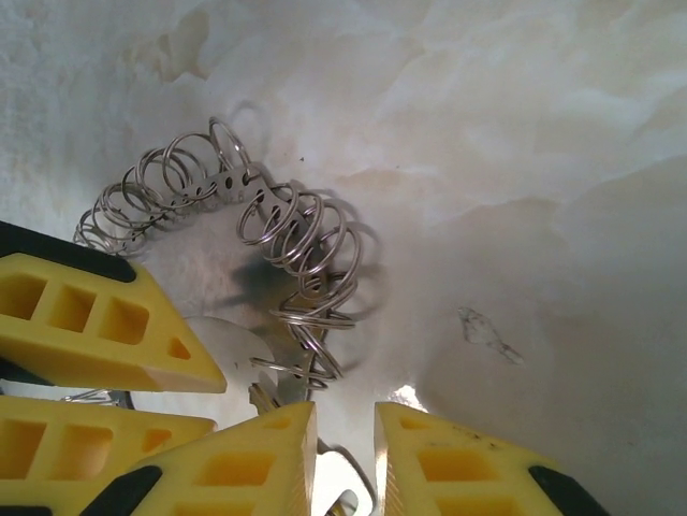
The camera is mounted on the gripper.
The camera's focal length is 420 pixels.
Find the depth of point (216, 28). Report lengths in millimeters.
Point (216, 28) sits about 156 mm away.
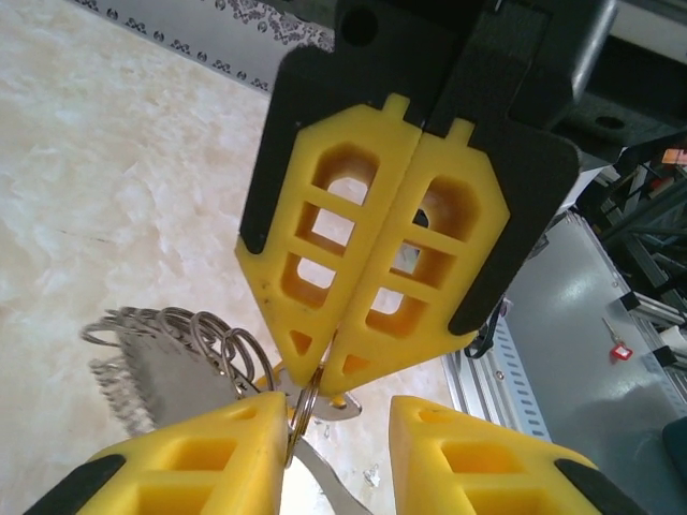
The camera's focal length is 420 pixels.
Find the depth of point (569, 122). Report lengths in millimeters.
Point (569, 122) sits about 100 mm away.
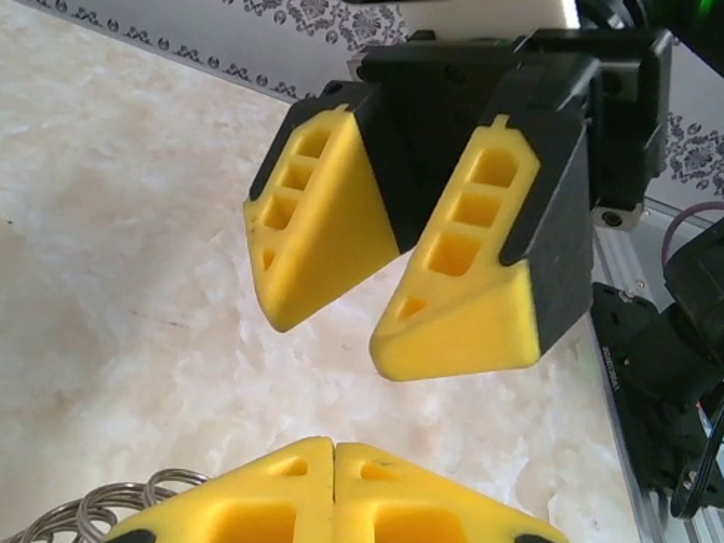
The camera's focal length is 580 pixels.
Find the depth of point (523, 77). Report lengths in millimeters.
Point (523, 77) sits about 144 mm away.
